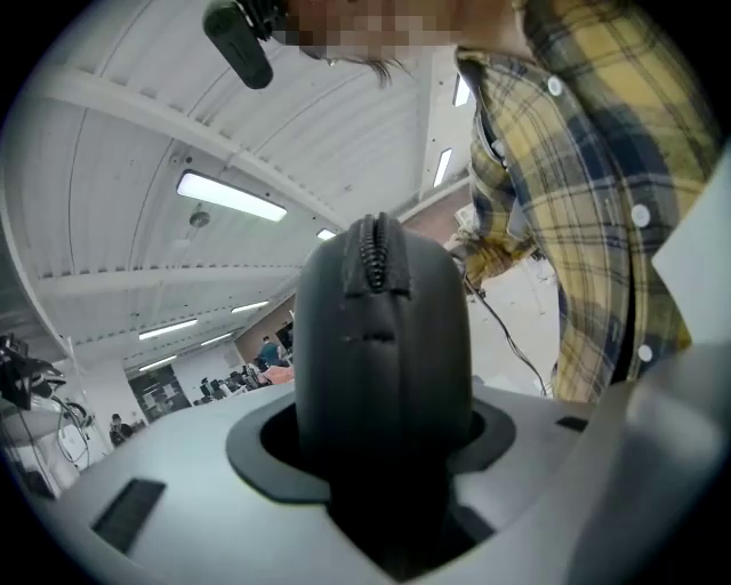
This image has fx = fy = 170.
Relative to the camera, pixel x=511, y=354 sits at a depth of 133.5 cm.
